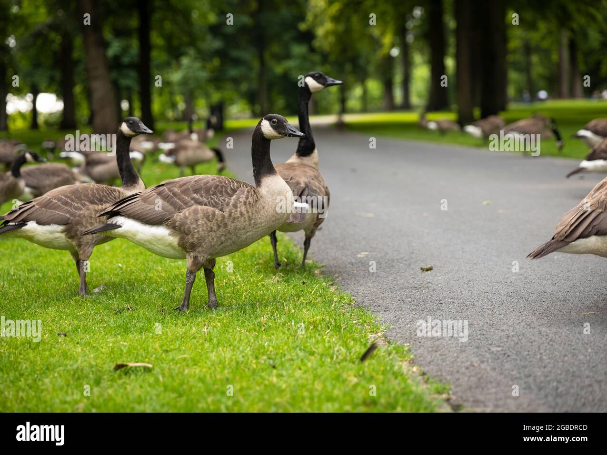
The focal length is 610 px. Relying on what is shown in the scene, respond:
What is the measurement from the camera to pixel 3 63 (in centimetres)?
3960

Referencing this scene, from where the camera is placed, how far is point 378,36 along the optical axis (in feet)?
181

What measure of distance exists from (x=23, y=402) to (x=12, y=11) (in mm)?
27028

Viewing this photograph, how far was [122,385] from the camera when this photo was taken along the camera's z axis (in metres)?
4.02

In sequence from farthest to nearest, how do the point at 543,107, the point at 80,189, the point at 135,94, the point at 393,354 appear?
the point at 135,94 > the point at 543,107 > the point at 80,189 > the point at 393,354

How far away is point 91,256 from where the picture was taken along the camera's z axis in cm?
836

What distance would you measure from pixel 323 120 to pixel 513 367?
48711 millimetres

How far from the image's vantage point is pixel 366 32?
42.7 meters

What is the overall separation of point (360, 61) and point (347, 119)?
34.2 ft

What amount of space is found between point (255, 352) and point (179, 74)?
138 ft

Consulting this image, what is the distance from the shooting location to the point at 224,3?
1647 inches

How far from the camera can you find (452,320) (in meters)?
5.13

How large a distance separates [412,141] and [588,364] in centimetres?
2306

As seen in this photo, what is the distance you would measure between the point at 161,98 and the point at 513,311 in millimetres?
65796

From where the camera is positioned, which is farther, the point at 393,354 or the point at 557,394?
the point at 393,354

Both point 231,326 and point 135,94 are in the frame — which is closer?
point 231,326

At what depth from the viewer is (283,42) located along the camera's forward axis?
5025 cm

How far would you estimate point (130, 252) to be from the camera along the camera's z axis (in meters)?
8.55

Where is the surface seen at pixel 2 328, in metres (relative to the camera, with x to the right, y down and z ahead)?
(-2.63, 0.88, 5.36)

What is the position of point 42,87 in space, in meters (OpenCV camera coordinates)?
(-21.96, -11.74, 51.53)

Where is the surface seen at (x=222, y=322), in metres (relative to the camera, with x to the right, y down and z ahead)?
(-0.68, 0.80, 5.16)

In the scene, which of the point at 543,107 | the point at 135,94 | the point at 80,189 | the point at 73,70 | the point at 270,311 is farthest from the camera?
the point at 135,94

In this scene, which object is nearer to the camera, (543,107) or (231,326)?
(231,326)
